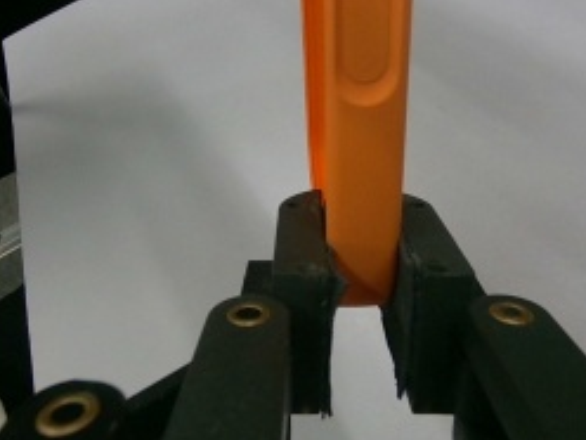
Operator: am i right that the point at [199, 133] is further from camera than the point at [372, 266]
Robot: yes
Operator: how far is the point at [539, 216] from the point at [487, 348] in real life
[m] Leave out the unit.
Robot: 0.126
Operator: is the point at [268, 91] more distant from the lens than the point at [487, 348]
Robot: yes
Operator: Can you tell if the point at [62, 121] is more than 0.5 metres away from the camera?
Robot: no
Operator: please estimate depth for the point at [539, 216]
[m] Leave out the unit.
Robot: 0.174
